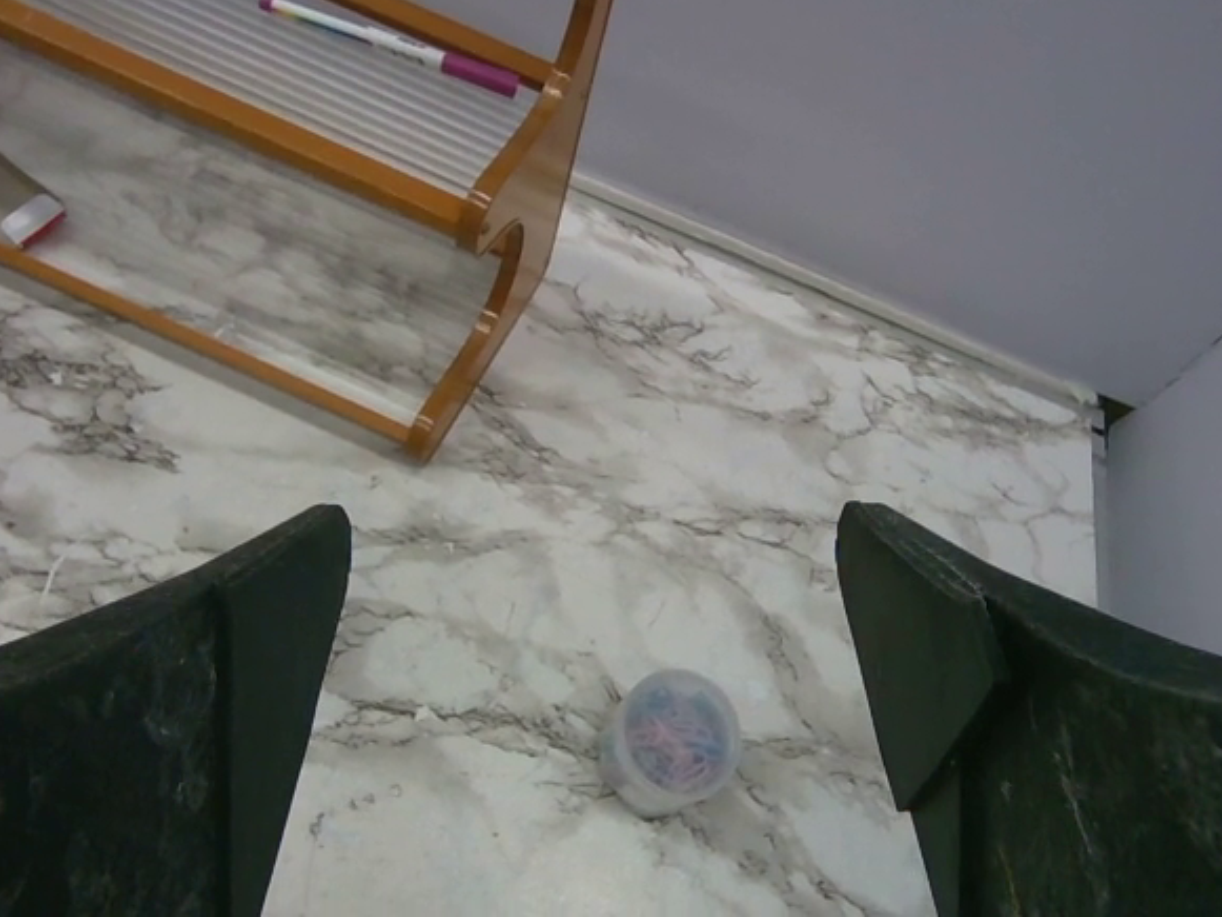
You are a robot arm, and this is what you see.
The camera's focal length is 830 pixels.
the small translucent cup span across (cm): 7
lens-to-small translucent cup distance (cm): 39
